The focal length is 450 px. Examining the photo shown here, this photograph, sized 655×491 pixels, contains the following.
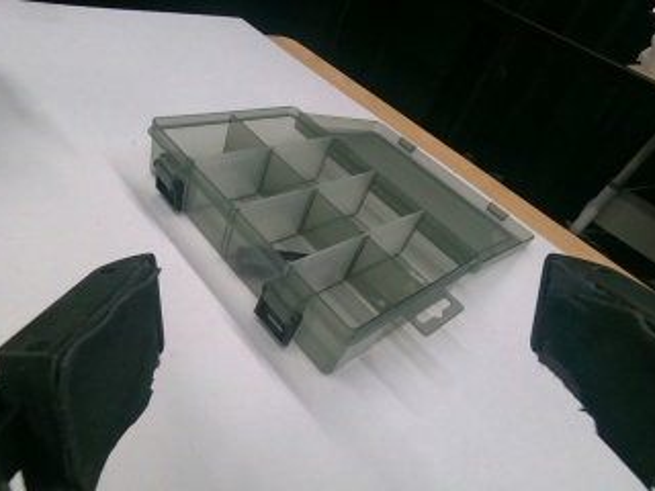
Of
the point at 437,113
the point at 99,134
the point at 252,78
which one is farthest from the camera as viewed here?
the point at 437,113

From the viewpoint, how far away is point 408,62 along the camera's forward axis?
1611mm

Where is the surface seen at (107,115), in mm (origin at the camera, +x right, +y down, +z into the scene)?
(-176, -104, 348)

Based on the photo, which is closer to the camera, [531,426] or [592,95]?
[531,426]

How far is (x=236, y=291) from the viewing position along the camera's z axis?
259 mm

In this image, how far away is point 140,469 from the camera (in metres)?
0.174

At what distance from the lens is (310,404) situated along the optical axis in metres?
0.221

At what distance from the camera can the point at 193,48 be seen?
508 millimetres

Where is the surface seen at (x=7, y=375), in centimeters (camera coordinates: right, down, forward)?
(-4.3, 1.7, 5.7)

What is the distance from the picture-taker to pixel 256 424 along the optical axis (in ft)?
0.670

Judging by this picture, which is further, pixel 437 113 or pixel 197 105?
pixel 437 113

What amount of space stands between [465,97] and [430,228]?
137.4 centimetres

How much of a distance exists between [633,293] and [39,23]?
0.535 metres

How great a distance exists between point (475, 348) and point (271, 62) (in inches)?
16.82

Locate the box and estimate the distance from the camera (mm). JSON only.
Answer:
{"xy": [328, 256], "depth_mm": 252}

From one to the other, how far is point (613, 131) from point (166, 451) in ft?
6.271

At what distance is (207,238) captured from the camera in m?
0.279

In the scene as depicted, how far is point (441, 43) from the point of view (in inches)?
59.83
